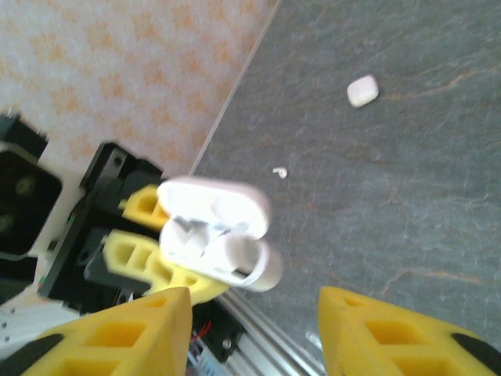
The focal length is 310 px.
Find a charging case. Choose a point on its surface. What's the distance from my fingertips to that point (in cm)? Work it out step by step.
Where the fingertips would meet: at (254, 300), depth: about 9.3 cm
Charging case: at (200, 213), depth: about 13.8 cm
Forward = object depth - fingertip depth = 13.8 - 9.3 = 4.5 cm
Right of the fingertips: about -2.4 cm
Down from the fingertips: about -2.3 cm
Distance = sqrt(forward^2 + right^2 + down^2) = sqrt(4.5^2 + (-2.4)^2 + (-2.3)^2) = 5.6 cm
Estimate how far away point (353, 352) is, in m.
0.062
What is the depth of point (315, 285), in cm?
44.3
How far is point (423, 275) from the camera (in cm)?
36.1
